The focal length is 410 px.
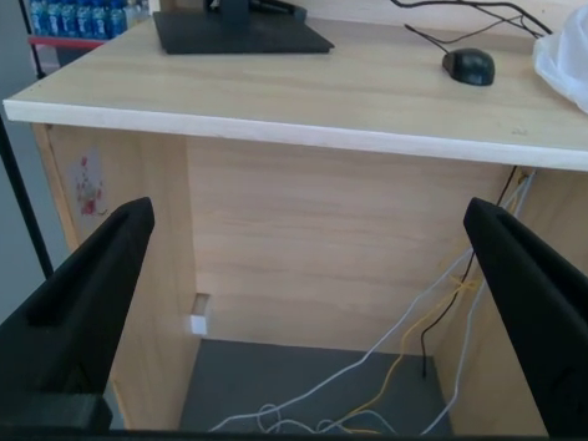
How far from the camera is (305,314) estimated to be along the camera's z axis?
1.220 meters

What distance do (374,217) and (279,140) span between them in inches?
26.50

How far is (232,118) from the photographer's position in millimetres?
355

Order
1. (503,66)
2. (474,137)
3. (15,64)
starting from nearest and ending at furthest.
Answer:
(474,137), (503,66), (15,64)

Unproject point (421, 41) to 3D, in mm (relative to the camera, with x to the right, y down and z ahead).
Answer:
(208, -288, 677)

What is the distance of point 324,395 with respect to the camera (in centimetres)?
118.3

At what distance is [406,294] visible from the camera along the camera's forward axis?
3.780 feet

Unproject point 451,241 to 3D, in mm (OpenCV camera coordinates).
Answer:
(393, 54, 1034)

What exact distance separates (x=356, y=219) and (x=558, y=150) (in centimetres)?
64.4

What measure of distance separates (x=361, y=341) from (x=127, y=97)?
1097 mm

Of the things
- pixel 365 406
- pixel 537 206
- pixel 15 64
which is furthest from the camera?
pixel 15 64

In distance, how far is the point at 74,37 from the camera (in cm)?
164.1

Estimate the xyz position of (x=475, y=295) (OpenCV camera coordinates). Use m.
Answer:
(0.468, 0.196, 1.068)

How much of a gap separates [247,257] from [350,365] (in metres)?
0.485

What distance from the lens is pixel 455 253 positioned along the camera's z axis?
3.472 feet

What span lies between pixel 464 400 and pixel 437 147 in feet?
3.188

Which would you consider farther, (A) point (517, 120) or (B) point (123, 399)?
(B) point (123, 399)

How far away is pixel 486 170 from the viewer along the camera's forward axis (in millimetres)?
914

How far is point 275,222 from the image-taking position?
1.014m

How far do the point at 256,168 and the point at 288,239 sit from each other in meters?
0.217

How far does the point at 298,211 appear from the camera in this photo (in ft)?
3.255

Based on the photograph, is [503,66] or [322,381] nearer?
[503,66]

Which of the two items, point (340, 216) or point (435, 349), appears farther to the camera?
point (435, 349)
